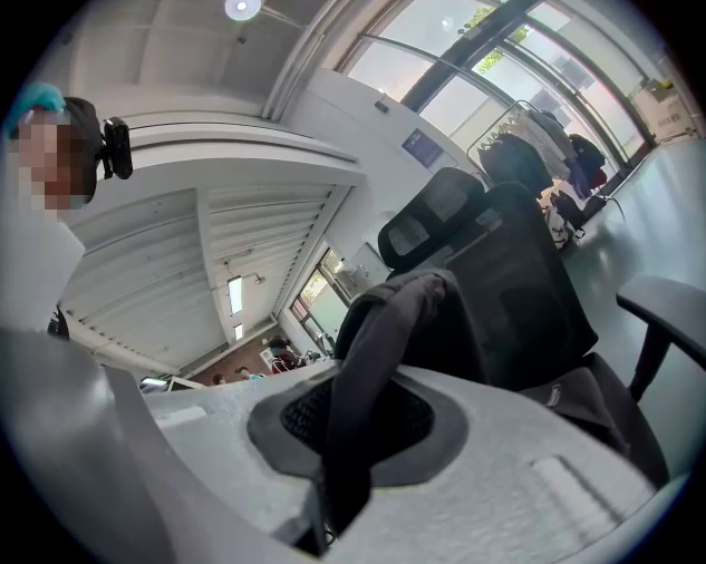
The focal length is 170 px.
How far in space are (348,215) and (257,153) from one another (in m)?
1.655

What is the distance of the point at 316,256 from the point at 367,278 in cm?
167.2

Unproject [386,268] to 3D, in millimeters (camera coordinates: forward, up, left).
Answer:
(2099, 176, -423)

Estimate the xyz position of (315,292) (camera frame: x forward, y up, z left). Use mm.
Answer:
(4417, -282, 1005)

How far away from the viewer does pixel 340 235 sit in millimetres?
2812

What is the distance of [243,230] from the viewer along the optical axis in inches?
77.60

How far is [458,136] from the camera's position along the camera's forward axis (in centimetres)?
144.1

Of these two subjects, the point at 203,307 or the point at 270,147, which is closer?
the point at 270,147

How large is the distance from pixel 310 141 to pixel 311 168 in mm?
416

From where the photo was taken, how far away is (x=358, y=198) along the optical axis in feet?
7.795

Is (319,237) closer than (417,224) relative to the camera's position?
No

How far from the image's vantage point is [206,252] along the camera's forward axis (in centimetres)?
150.9

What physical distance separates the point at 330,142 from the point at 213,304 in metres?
3.615

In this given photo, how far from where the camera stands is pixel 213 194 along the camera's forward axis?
125.7 cm

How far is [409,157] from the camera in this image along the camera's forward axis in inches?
67.88

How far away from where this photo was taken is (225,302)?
2978mm

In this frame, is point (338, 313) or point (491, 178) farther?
point (338, 313)

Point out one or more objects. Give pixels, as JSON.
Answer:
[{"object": "bag", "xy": [377, 332]}]
